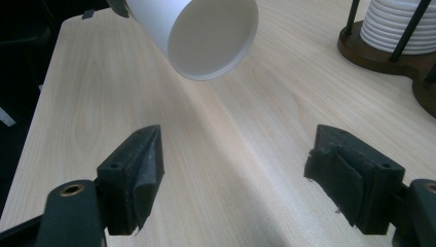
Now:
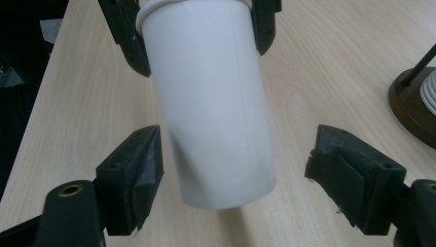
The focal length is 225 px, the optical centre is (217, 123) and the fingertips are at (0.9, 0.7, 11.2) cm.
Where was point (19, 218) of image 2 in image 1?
[22, 218]
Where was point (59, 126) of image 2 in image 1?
[57, 126]
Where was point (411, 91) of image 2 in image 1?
[354, 37]
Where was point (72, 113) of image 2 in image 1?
[68, 114]
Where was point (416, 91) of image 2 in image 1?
[358, 36]
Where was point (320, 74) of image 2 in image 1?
[277, 45]
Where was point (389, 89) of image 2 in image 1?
[337, 42]
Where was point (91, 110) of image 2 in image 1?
[84, 112]
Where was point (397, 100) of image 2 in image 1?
[345, 47]
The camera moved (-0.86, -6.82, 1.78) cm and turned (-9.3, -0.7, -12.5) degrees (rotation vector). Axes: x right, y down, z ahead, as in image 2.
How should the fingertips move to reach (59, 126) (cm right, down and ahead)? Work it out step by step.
Same point in image 1: (57, 126)
Lens distortion: small
With the camera's turn undone = (57, 126) rotated by (9.3, 0.7, 12.5) degrees = (65, 54)
Parallax in y = 54 - 126 = -72 px
Pixels from centre = 54 - 123 = -69 px
Depth = (focal length * move down - pixels from centre * move ahead) / parallax = (225 * (-6.82) - (-69) * 1.78) / (-72) = (-1534.5 - (-122.82)) / (-72) = -1411.68 / (-72) = 19.6 cm
Right of the camera ≈ -14.0 cm
Down from the camera ≈ 0.2 cm
From the fingertips = (right, down, depth) - fingertips = (-14.0, 0.2, 19.6) - (0.9, 0.7, 11.2) = (-14.9, -0.5, 8.4) cm
Is that point where the fingertips would close? no
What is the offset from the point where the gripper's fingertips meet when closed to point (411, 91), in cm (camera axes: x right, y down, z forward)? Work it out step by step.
Same point in image 1: (354, 37)
Lens distortion: small
With the camera's turn undone = (354, 37) rotated by (9.3, 0.7, 12.5) degrees = (388, 27)
Parallax in y = 27 - 91 = -64 px
Pixels from centre = 27 - 123 = -96 px
Depth = (focal length * move down - pixels from centre * move ahead) / parallax = (225 * (-6.82) - (-96) * 1.78) / (-64) = (-1534.5 - (-170.88)) / (-64) = -1363.62 / (-64) = 21.3 cm
Right of the camera ≈ 18.6 cm
Down from the camera ≈ -3.1 cm
From the fingertips = (right, down, depth) - fingertips = (18.6, -3.1, 21.3) - (0.9, 0.7, 11.2) = (17.7, -3.8, 10.1) cm
Is that point where the fingertips would close? no
